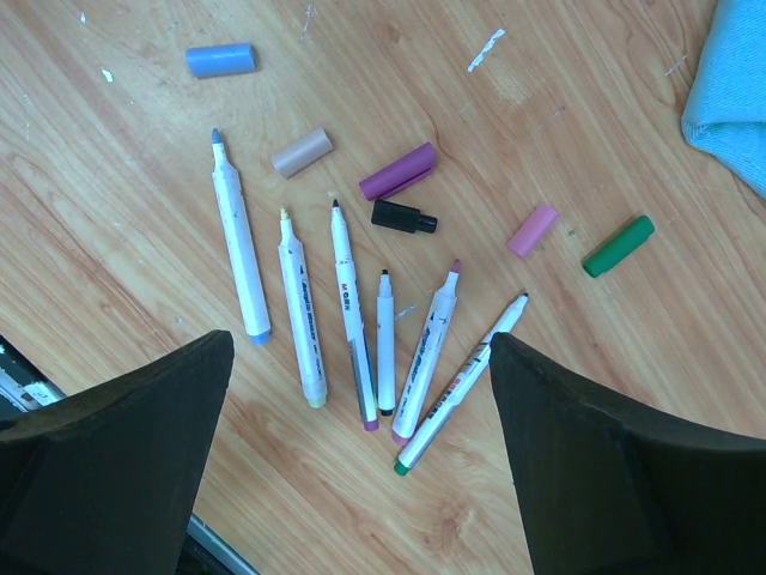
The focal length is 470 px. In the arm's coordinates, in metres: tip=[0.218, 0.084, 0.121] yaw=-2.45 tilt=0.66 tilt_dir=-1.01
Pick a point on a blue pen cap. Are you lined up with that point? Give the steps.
Blue pen cap: pixel (232, 59)
Spot straight below the gripper: (348, 281)
Gap right in the image ≈ -0.053 m
Gap up in the image ≈ 0.109 m
Image right, in the arm's axes = (cos(yaw), sin(yaw)) = (cos(-2.45), sin(-2.45)) = (-0.770, -0.638)
Image up, in the arm's axes = (-sin(yaw), cos(yaw)) = (0.638, -0.770)
Move = gap right × image right + gap up × image up = -0.053 × (-0.770, -0.638) + 0.109 × (0.638, -0.770) = (0.110, -0.050) m
Target = tip + move = (0.218, 0.084) + (0.110, -0.050) = (0.328, 0.034) m
Distance to move = √(0.110² + (-0.050)²) = 0.121 m
Lined up (within 0.02 m)? 0.121 ≥ 0.02, so no
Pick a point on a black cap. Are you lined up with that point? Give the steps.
Black cap: pixel (395, 216)
Spot straight below the gripper: (348, 281)
Gap right in the image ≈ 0.024 m
Gap up in the image ≈ 0.034 m
Image right, in the arm's axes = (cos(yaw), sin(yaw)) = (cos(-2.45), sin(-2.45)) = (-0.770, -0.638)
Image up, in the arm's axes = (-sin(yaw), cos(yaw)) = (0.638, -0.770)
Move = gap right × image right + gap up × image up = 0.024 × (-0.770, -0.638) + 0.034 × (0.638, -0.770) = (0.003, -0.041) m
Target = tip + move = (0.218, 0.084) + (0.003, -0.041) = (0.221, 0.043) m
Distance to move = √(0.003² + (-0.041)²) = 0.041 m
Lined up (within 0.02 m)? 0.041 ≥ 0.02, so no
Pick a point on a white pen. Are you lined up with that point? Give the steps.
White pen: pixel (232, 210)
Spot straight below the gripper: (348, 281)
Gap right in the image ≈ -0.058 m
Gap up in the image ≈ 0.038 m
Image right, in the arm's axes = (cos(yaw), sin(yaw)) = (cos(-2.45), sin(-2.45)) = (-0.770, -0.638)
Image up, in the arm's axes = (-sin(yaw), cos(yaw)) = (0.638, -0.770)
Move = gap right × image right + gap up × image up = -0.058 × (-0.770, -0.638) + 0.038 × (0.638, -0.770) = (0.069, 0.008) m
Target = tip + move = (0.218, 0.084) + (0.069, 0.008) = (0.287, 0.092) m
Distance to move = √(0.069² + 0.008²) = 0.069 m
Lined up (within 0.02 m)? 0.069 ≥ 0.02, so no
